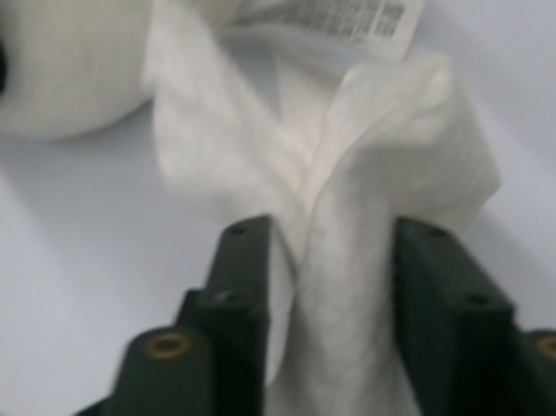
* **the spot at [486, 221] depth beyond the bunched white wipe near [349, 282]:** 3.0 inches
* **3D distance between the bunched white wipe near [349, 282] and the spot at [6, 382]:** 4.8 inches
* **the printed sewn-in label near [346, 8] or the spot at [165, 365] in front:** the spot at [165, 365]
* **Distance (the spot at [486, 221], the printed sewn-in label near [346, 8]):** 3.5 inches
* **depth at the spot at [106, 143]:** 7.1 inches
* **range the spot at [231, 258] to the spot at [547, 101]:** 5.4 inches
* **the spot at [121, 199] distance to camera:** 6.8 inches
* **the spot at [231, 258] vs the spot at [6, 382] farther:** the spot at [6, 382]
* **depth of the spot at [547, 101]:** 7.0 inches
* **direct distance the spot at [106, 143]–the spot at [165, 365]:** 5.2 inches
